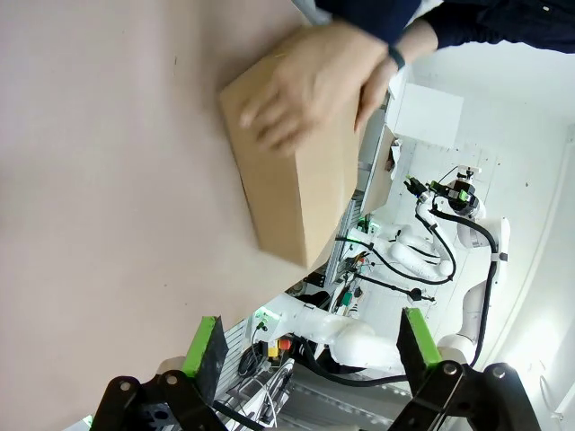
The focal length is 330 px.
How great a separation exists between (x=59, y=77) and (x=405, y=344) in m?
0.29

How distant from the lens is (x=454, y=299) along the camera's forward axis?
302.1 cm

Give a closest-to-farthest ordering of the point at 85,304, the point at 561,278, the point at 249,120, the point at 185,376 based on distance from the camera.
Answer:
1. the point at 185,376
2. the point at 85,304
3. the point at 249,120
4. the point at 561,278

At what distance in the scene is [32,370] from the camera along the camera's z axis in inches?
9.01

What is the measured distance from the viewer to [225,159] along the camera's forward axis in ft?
1.42

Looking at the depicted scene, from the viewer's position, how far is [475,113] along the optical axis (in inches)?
110.22

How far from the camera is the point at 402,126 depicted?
6.898 feet

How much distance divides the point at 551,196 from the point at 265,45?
3459mm

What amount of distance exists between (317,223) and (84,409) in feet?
1.51

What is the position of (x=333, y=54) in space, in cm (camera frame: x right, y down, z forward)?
(4.7, -16.9, 30.0)

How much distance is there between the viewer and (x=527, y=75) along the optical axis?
1962 mm

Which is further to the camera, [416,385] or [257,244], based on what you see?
[257,244]

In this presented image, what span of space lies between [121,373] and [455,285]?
3307 mm

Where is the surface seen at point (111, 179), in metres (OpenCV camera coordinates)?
(-0.167, -0.039, 0.279)

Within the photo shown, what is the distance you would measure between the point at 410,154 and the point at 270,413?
280.2 centimetres

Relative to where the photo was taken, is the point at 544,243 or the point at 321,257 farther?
the point at 544,243

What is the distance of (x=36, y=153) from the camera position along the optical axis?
0.20m

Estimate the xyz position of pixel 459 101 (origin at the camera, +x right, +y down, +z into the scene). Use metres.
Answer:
(1.175, -0.808, 1.909)

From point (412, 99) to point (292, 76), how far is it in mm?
2045

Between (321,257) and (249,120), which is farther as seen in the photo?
(321,257)

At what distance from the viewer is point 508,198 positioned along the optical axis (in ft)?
9.13

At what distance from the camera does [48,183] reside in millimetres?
217

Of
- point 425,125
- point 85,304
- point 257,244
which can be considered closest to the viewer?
point 85,304
